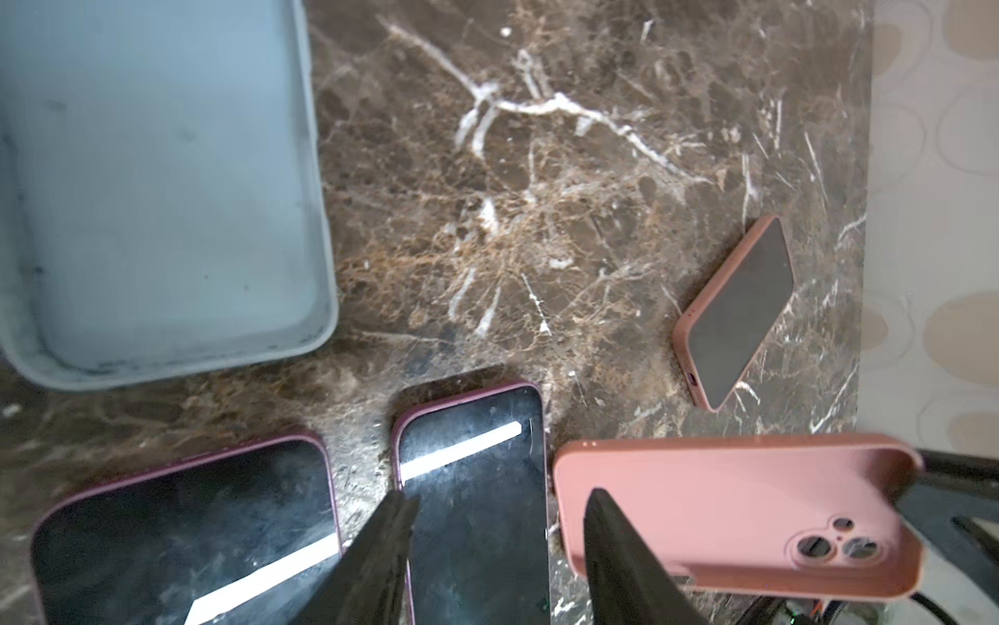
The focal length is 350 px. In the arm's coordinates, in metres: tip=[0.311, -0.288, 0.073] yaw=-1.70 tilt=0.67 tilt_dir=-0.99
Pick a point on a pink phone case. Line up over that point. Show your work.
Pink phone case: pixel (723, 502)
Where the gripper would land: (422, 444)
Gap right in the image: about 0.130 m
Gap up in the image: about -0.037 m
Image right, in the arm's axes = (cos(yaw), sin(yaw)) = (cos(-1.70), sin(-1.70)) = (-0.129, -0.992)
Image up, in the arm's axes = (-sin(yaw), cos(yaw)) = (0.992, -0.129)
Move = gap right * image right + gap up * image up = 0.130 * (-0.129, -0.992) + (-0.037) * (0.992, -0.129) = (-0.053, -0.124) m
Target = tip + move = (0.311, -0.288) + (-0.053, -0.124) = (0.258, -0.412) m
Distance to move = sqrt((-0.053)^2 + (-0.124)^2) = 0.135 m
Lined up before the move (within 0.02 m)? 0.135 >= 0.02, so no
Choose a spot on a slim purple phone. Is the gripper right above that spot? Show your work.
Slim purple phone: pixel (199, 541)
Where the gripper would land: (422, 444)
Gap right in the image: about -0.070 m
Gap up in the image: about -0.016 m
Image right, in the arm's axes = (cos(yaw), sin(yaw)) = (cos(-1.70), sin(-1.70)) = (-0.129, -0.992)
Image up, in the arm's axes = (-sin(yaw), cos(yaw)) = (0.992, -0.129)
Move = gap right * image right + gap up * image up = -0.070 * (-0.129, -0.992) + (-0.016) * (0.992, -0.129) = (-0.007, 0.072) m
Target = tip + move = (0.311, -0.288) + (-0.007, 0.072) = (0.304, -0.216) m
Distance to move = sqrt((-0.007)^2 + 0.072^2) = 0.072 m
Lined up (within 0.02 m)? 0.072 >= 0.02, so no
